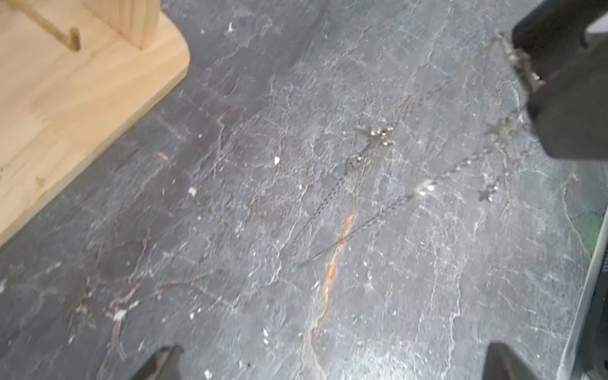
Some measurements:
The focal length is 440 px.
1. how about the surface at (566, 243), is it farther than 700 mm from the camera
No
2. Seen from the camera, which is farther off, the surface at (553, 279) or the surface at (143, 193)?
The surface at (553, 279)
3. From this vantage point, how far off is the surface at (457, 302) in mm?
About 280 mm
4. Hey, which is nearer the camera, the surface at (473, 297) or the surface at (195, 177)?
The surface at (195, 177)
5. Estimate depth: the surface at (443, 370). I need it in mm.
About 260 mm
